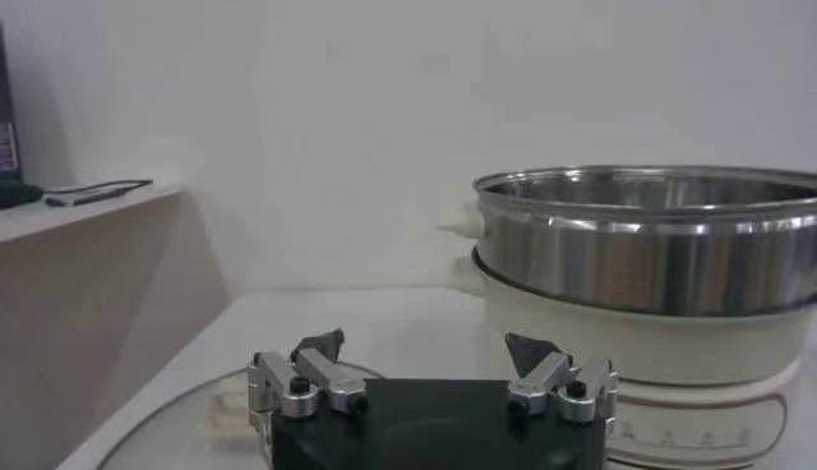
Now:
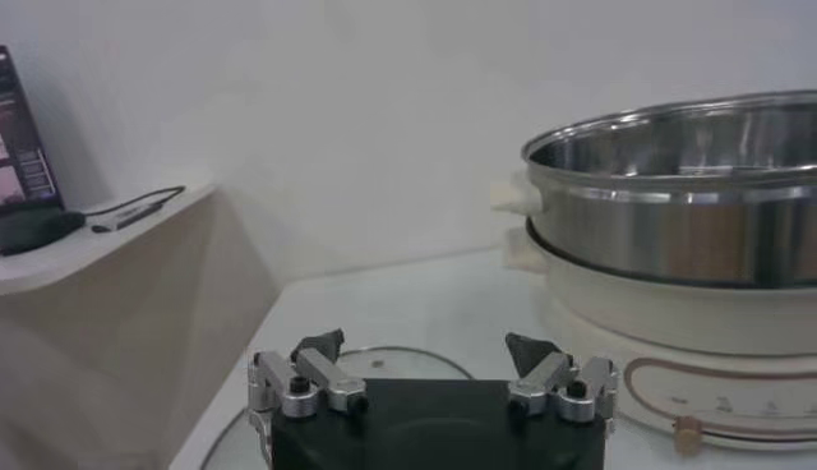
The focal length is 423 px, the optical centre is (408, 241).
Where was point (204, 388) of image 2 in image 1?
[131, 397]
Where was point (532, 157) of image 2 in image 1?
[484, 189]
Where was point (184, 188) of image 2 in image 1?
[151, 182]
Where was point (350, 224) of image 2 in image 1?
[313, 243]
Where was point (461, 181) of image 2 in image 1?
[426, 217]
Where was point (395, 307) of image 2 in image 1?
[343, 327]
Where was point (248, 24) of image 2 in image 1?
[245, 41]
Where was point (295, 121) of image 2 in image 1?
[275, 137]
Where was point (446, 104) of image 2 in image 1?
[420, 142]
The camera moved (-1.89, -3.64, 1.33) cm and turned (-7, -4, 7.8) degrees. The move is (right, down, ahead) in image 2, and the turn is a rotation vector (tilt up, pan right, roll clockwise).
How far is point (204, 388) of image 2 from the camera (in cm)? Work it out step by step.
Same point in image 1: (131, 397)
Lens distortion: small
Without the rotation = (131, 397) rotated by (7, 4, -7.8) degrees = (199, 367)
Parallax in y = 367 - 388 = -21 px
Pixels from centre = 367 - 241 = 126 px
Depth = (focal length * move down - pixels from centre * move ahead) / parallax = (423 * (-3.64) - 126 * 1.33) / (-21) = (-1539.72 - 167.58) / (-21) = -1707.3 / (-21) = 81.3 cm
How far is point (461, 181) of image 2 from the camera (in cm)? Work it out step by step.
Same point in image 1: (426, 217)
Lens distortion: small
Without the rotation = (426, 217) rotated by (7, 4, -7.8) degrees = (449, 160)
Parallax in y = 160 - 181 = -21 px
Pixels from centre = 160 - 241 = -81 px
Depth = (focal length * move down - pixels from centre * move ahead) / parallax = (423 * (-3.64) - (-81) * 1.33) / (-21) = (-1539.72 - (-107.73)) / (-21) = -1431.99 / (-21) = 68.2 cm
